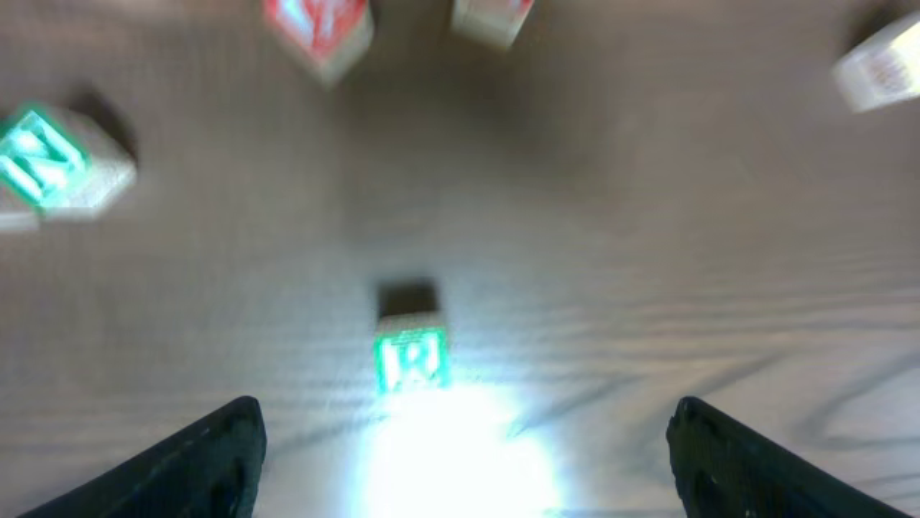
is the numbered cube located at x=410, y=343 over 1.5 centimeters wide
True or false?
true
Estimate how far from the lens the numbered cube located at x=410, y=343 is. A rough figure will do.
19 centimeters
